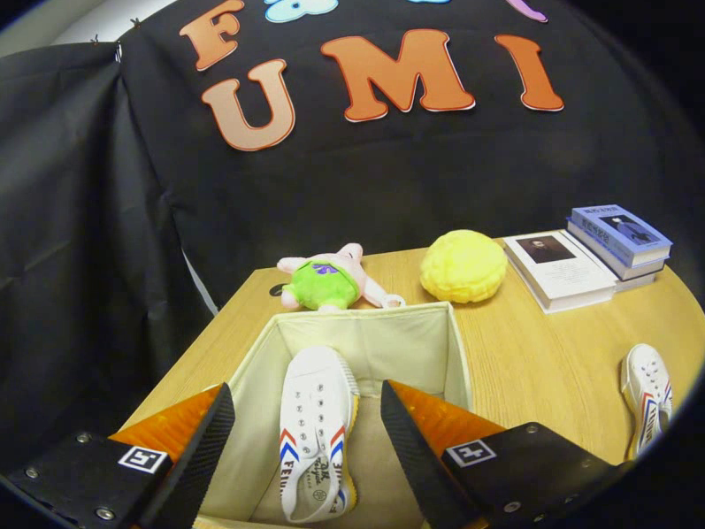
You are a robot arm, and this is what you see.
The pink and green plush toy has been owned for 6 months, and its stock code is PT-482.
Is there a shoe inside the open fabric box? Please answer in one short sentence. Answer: Yes, there is a shoe inside the open fabric box.
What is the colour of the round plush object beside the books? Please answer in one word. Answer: Yellow
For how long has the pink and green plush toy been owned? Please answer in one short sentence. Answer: The pink and green plush toy has been owned for 6 months.
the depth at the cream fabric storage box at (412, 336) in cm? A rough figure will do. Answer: ~27 cm
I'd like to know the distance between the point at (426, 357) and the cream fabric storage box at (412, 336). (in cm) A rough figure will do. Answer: ~4 cm
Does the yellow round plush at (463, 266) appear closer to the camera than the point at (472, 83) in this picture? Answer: Yep
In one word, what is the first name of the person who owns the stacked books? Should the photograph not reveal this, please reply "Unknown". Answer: Unknown
